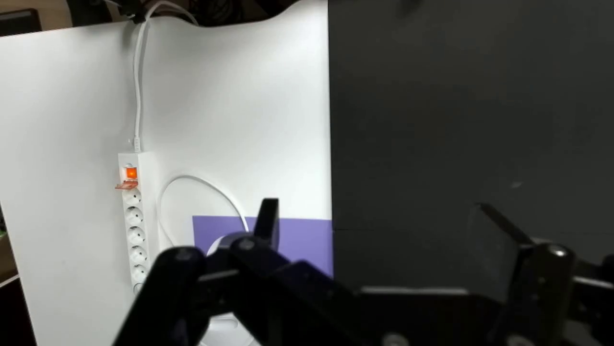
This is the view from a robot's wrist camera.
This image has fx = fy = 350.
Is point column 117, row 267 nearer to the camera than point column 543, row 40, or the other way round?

It's point column 543, row 40.

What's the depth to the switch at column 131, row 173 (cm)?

That's 69.5 cm.

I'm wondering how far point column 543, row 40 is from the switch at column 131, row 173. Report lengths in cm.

About 77.5 cm, straight-line.

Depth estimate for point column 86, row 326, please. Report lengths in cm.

Its depth is about 83.2 cm.

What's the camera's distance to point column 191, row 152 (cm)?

The camera is 70.5 cm from point column 191, row 152.

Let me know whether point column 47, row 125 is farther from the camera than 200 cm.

No.

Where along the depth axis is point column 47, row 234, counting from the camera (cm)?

Around 79.4 cm.

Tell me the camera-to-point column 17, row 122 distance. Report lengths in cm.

Around 74.5 cm.

